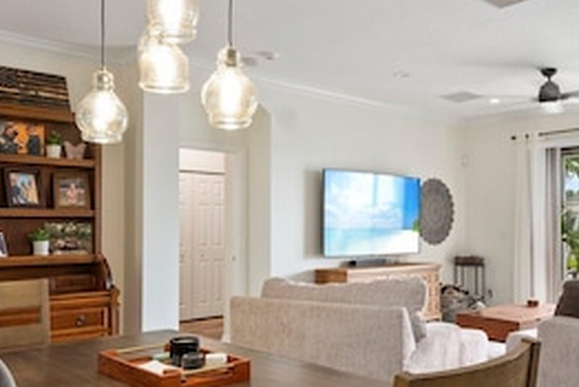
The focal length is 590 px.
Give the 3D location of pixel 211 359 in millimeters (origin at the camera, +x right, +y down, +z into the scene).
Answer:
(-239, 525, 1867)

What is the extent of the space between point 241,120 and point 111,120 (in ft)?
2.14

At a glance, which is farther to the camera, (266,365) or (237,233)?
(237,233)

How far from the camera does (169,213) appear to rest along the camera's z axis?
495 cm

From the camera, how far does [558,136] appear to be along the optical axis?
22.2 feet

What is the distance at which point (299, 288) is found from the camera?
3744 mm

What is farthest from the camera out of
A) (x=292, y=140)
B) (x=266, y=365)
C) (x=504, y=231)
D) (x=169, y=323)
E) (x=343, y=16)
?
(x=504, y=231)

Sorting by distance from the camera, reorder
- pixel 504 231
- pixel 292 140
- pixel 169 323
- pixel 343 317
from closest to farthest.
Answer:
pixel 343 317
pixel 169 323
pixel 292 140
pixel 504 231

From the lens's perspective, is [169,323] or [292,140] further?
[292,140]

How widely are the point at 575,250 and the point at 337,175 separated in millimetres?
3024

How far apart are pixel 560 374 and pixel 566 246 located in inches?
142

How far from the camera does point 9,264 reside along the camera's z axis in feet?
13.6

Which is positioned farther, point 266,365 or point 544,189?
point 544,189

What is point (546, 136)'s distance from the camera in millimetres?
6851

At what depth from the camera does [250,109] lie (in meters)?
2.15

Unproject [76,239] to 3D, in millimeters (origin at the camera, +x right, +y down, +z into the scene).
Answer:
(-1590, 360, 4606)

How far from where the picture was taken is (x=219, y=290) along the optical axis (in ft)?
25.7

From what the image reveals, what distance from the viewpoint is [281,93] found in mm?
5991

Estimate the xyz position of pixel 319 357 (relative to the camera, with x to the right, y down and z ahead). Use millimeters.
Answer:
(192, 982, 3486)

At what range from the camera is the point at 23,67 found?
459 centimetres

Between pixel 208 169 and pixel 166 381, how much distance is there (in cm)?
638

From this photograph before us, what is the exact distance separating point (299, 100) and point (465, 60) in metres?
1.87

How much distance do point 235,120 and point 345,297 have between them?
5.64 ft
